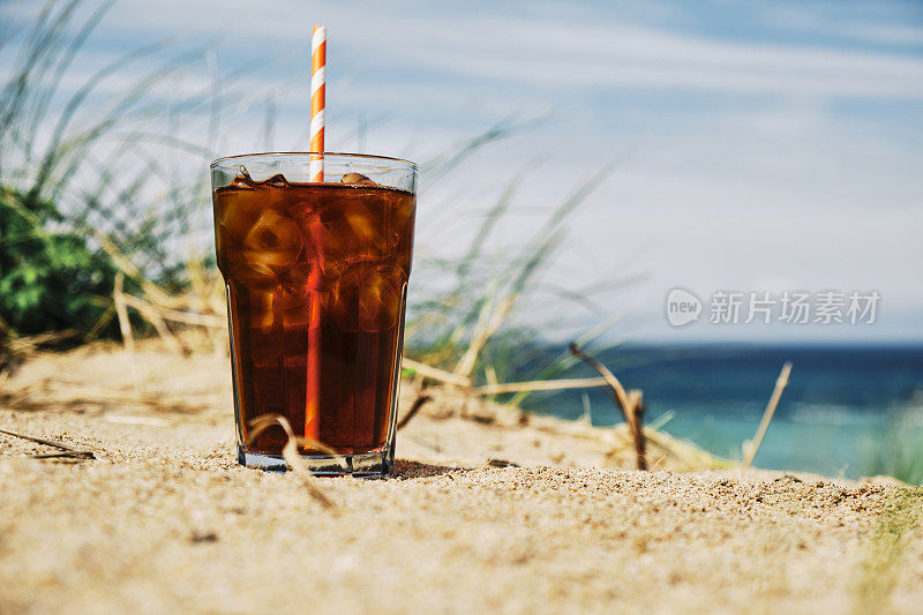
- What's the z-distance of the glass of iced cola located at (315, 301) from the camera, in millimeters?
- 459mm.
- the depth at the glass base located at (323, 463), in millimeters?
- 453mm.
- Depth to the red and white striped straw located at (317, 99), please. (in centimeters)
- 48.0cm.
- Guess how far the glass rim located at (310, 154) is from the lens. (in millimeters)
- 456mm.
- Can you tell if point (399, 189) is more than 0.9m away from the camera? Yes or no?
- No.
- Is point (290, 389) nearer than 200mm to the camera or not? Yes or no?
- No.
